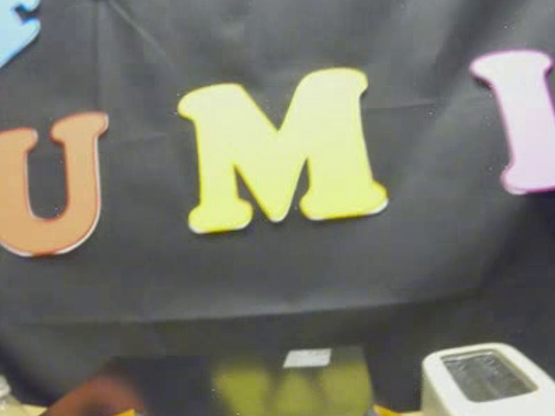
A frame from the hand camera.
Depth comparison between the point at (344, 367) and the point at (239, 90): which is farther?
point at (239, 90)
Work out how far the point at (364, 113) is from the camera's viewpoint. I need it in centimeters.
77.9
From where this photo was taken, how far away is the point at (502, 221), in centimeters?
71.9
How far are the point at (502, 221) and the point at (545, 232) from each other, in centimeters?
9.4
